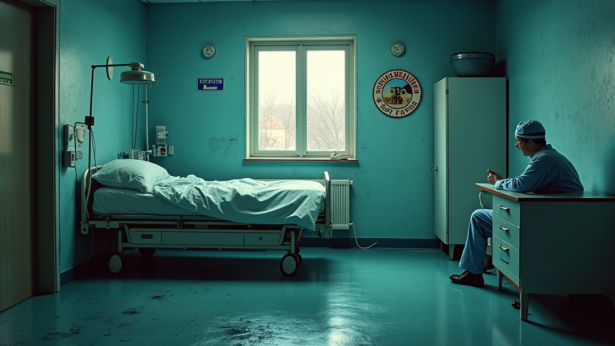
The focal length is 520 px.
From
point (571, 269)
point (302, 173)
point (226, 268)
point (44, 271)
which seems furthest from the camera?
point (302, 173)

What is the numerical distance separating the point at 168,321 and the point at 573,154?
3.14 meters

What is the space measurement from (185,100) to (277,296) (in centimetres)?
295

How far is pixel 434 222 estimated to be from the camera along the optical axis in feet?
19.1

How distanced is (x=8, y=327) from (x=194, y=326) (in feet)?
3.85

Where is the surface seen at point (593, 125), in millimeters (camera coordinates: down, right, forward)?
(-331, 1985, 3621)

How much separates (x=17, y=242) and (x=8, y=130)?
829 mm

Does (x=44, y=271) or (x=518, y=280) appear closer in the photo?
(x=518, y=280)

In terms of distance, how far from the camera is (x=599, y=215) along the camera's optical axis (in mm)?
3268

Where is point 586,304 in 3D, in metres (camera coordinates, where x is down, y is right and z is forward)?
(0.93, 1.97, 3.72)

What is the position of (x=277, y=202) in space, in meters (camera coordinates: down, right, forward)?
(0.25, -0.25, 4.52)

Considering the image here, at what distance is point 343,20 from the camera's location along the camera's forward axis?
585cm

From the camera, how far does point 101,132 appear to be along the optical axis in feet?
16.1

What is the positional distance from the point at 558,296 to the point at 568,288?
80cm

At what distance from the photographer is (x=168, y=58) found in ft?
19.8

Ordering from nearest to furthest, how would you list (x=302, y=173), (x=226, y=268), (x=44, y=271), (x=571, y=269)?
(x=571, y=269), (x=44, y=271), (x=226, y=268), (x=302, y=173)

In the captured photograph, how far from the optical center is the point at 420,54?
580 centimetres

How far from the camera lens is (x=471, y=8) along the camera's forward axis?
18.8 feet

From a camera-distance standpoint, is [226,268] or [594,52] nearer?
[594,52]

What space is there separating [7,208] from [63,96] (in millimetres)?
992

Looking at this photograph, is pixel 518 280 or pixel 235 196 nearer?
pixel 518 280

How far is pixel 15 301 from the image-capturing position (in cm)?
387

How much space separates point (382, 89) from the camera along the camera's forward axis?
5836 mm
